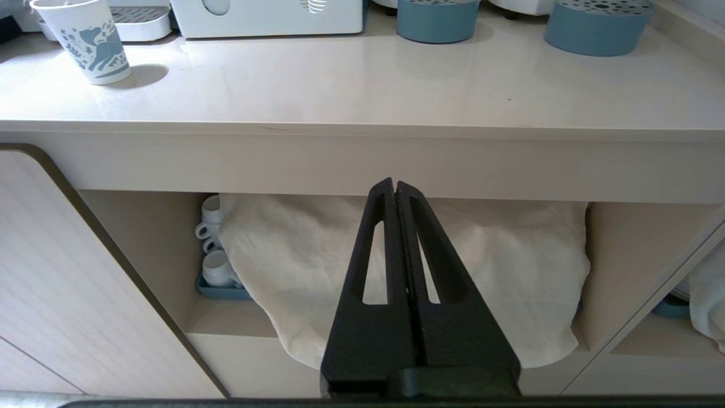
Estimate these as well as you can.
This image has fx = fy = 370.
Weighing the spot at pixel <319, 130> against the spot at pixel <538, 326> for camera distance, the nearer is the spot at pixel <319, 130>.
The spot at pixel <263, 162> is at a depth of 42.2 centimetres.
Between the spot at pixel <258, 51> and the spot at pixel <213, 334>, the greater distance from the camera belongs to the spot at pixel <213, 334>.
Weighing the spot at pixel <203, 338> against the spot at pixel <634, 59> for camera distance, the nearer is the spot at pixel <634, 59>.
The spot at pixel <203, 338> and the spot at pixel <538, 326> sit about 67.0 centimetres from each other.
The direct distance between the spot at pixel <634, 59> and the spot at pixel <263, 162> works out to 49.0 centimetres.
